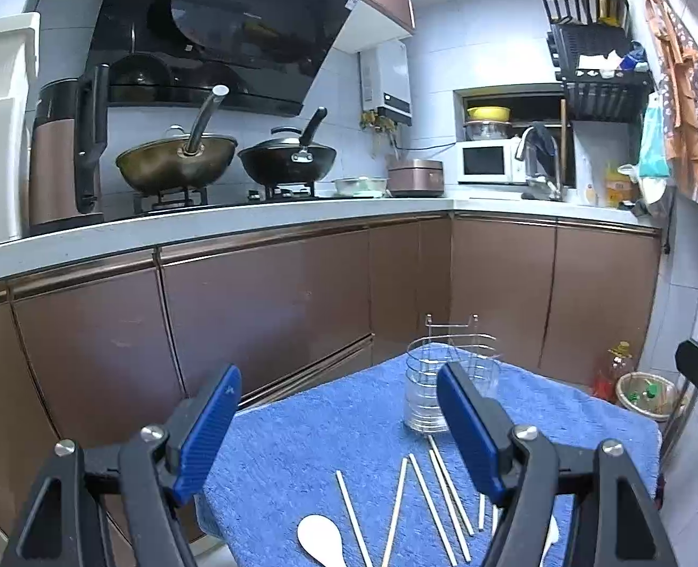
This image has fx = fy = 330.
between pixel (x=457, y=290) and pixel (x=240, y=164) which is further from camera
Looks like pixel (x=457, y=290).

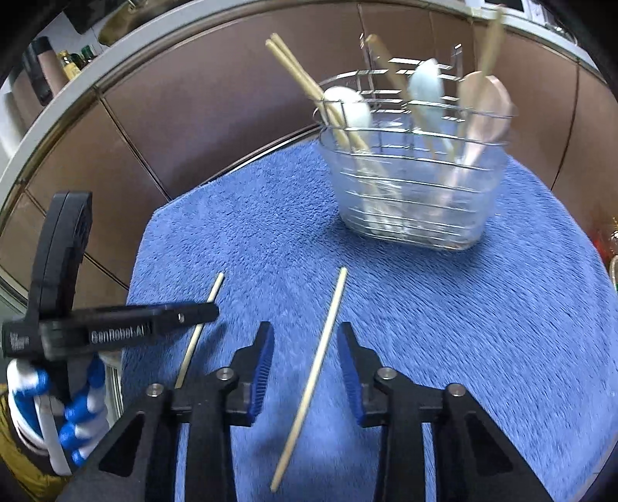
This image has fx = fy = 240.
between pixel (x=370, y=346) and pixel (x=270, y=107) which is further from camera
Looks like pixel (x=270, y=107).

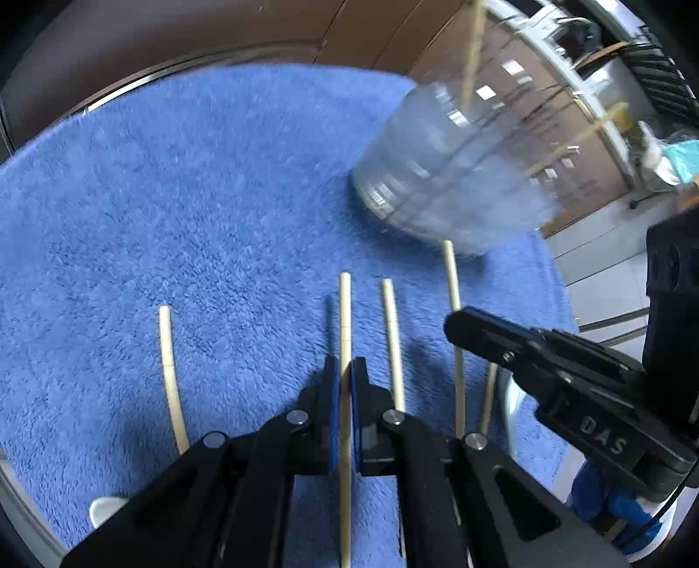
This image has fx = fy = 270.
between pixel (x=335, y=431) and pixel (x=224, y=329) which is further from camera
Looks like pixel (x=224, y=329).

